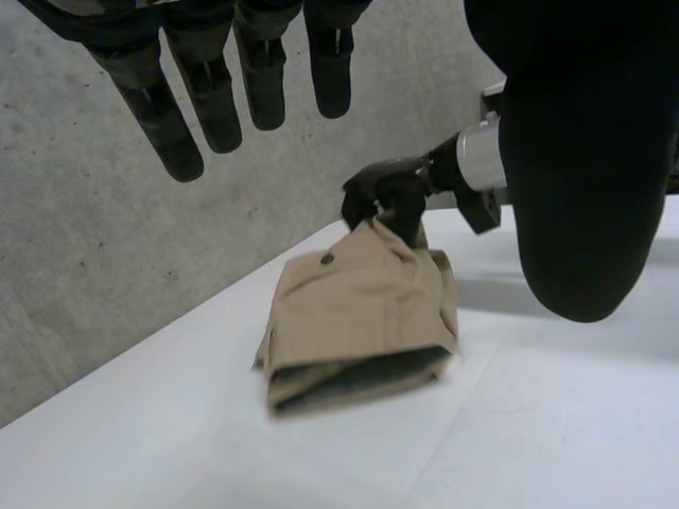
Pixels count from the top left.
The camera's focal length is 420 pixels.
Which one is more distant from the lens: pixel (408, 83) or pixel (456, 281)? pixel (408, 83)
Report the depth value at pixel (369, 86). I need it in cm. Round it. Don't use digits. one hundred eleven centimetres
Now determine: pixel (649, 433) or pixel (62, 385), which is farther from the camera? pixel (62, 385)
